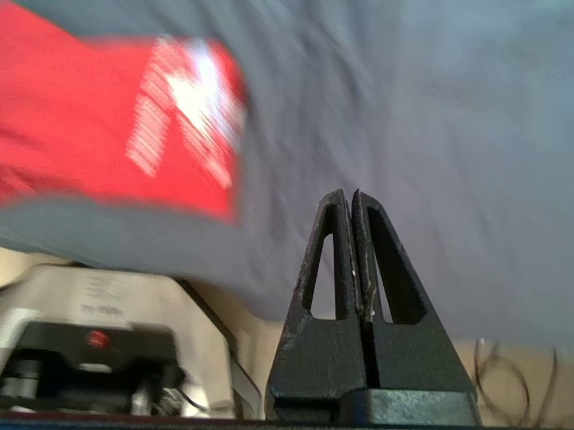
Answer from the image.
viewer distance to the point at (143, 33) (inches):
18
the point at (304, 43) to the point at (188, 202) dist (inches):
9
farther from camera (the point at (497, 68) vs the point at (188, 202)):
point at (497, 68)
the point at (183, 22) distance from viewpoint (inches):
18
the point at (304, 43) camera depth (inches):
18
depth to the point at (498, 60) (inches):
18
depth to the point at (34, 28) (inches):
17
